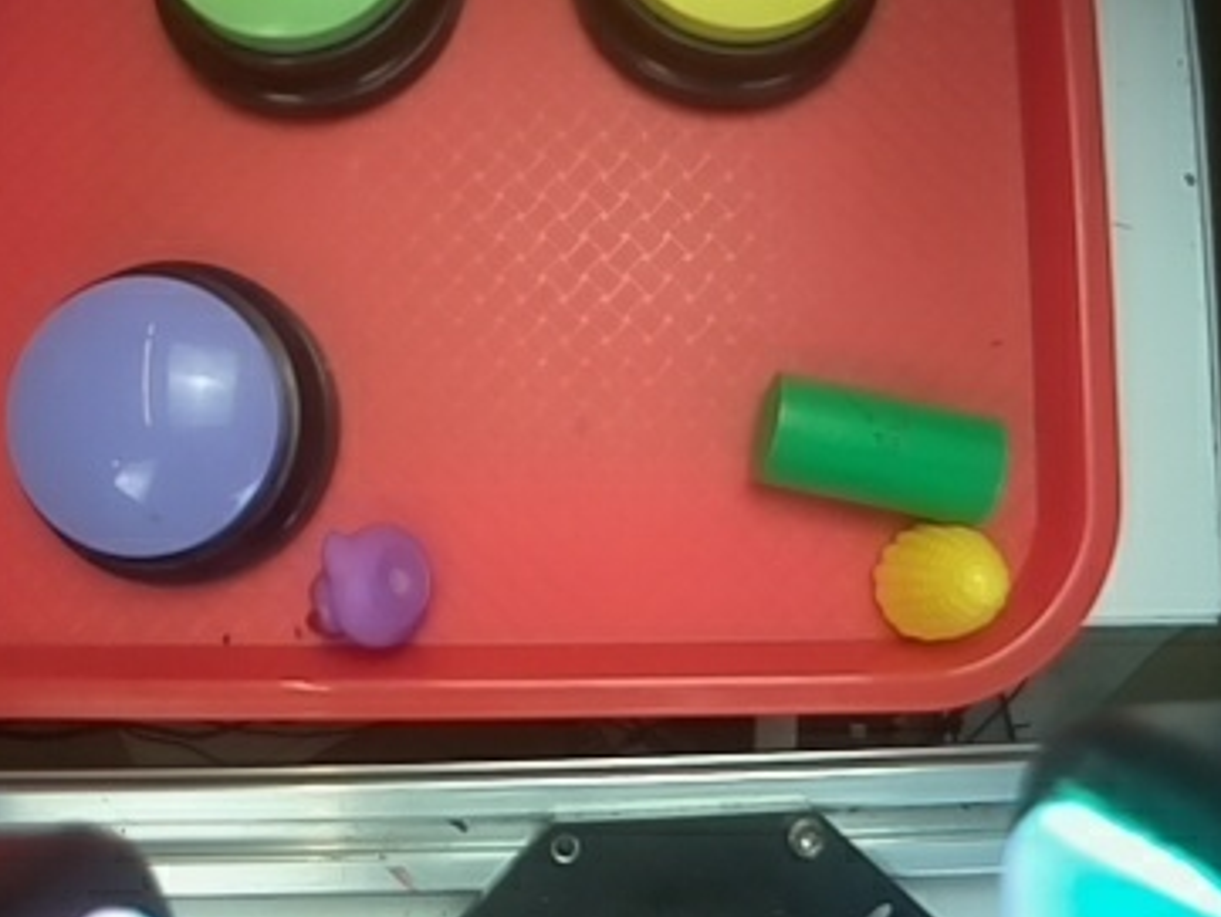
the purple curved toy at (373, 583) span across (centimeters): 3.1
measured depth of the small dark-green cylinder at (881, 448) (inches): 11.5
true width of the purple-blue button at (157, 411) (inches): 3.0
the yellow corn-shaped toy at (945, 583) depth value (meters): 0.289
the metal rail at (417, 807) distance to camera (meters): 0.298
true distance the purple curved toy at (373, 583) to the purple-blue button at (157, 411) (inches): 2.8
